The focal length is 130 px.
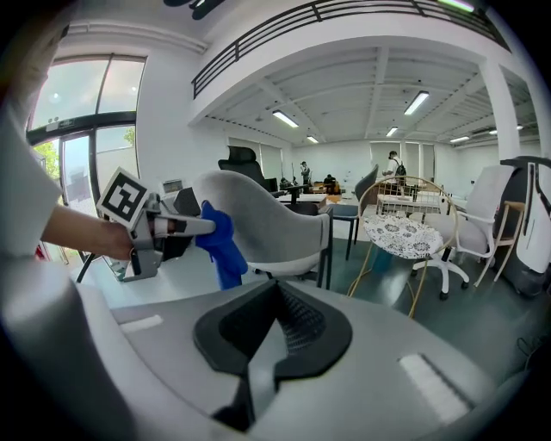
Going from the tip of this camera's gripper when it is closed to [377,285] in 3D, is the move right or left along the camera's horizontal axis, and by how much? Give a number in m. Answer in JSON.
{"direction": "right", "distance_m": 0.724}

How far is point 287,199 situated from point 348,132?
5022 millimetres

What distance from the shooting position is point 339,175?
196.41 inches

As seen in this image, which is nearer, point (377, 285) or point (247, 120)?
point (377, 285)

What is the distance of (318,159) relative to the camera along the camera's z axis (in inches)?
207.13

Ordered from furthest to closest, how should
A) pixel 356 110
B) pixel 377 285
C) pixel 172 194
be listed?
pixel 356 110 > pixel 172 194 > pixel 377 285

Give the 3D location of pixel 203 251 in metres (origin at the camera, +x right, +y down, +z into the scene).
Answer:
(-0.964, 0.431, 1.555)

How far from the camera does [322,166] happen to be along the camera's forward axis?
524.7 centimetres

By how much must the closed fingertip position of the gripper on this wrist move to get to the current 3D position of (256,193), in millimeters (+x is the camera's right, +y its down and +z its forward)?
(-38, -107, 167)

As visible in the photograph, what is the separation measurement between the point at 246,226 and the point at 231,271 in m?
0.112

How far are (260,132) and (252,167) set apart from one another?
13.677ft

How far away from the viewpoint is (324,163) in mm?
5176

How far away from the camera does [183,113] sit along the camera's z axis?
211.5 cm

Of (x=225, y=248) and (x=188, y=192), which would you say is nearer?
(x=225, y=248)

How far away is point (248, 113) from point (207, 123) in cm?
110.8

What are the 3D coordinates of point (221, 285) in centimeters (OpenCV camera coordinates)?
(-12.4, 15.1, 26.1)

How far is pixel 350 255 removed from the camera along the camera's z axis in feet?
3.698

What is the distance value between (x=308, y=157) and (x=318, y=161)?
476 millimetres

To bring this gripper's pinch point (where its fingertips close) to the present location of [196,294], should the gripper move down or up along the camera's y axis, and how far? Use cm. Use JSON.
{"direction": "down", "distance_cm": 56.8}

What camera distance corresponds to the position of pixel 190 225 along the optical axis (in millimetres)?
192

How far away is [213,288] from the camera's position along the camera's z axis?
3.058 feet

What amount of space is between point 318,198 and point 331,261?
1089mm

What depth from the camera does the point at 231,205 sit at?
0.289 metres

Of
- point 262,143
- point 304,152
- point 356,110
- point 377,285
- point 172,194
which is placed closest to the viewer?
point 377,285

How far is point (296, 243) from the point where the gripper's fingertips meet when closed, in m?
0.245

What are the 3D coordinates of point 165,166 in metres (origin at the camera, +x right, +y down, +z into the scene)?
(-2.346, -1.092, 2.146)

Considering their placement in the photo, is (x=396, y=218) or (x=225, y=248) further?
(x=396, y=218)
